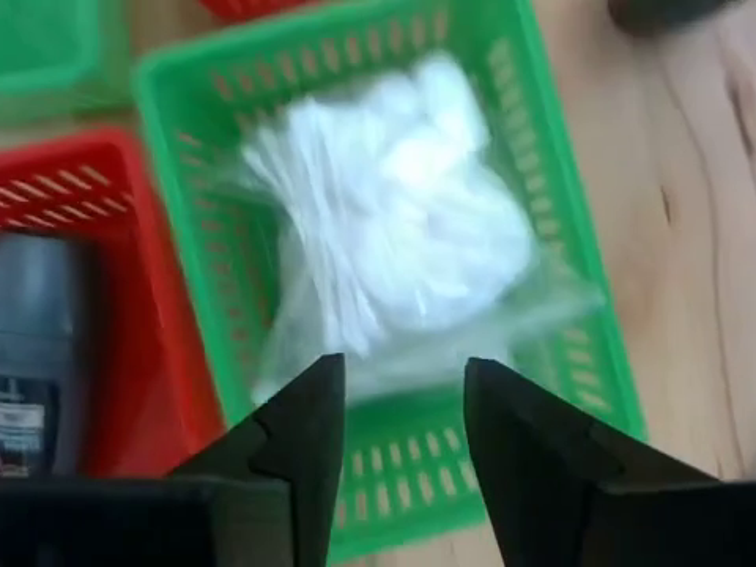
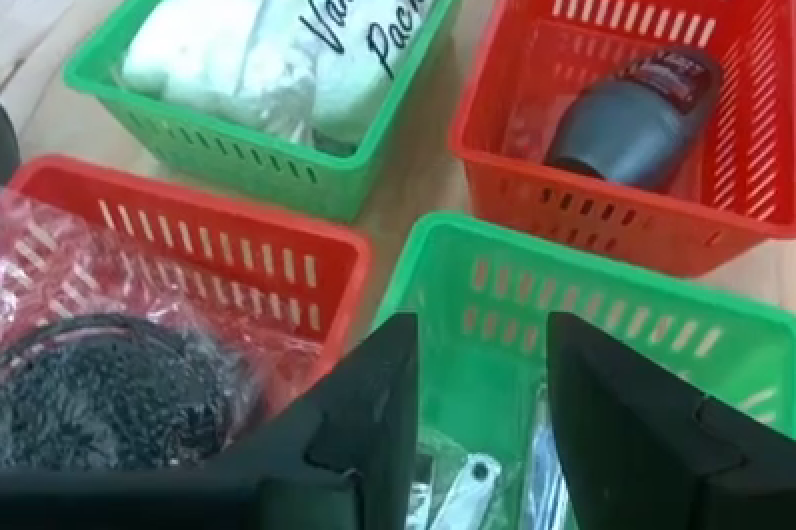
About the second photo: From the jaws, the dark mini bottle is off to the right as seen in the photo.
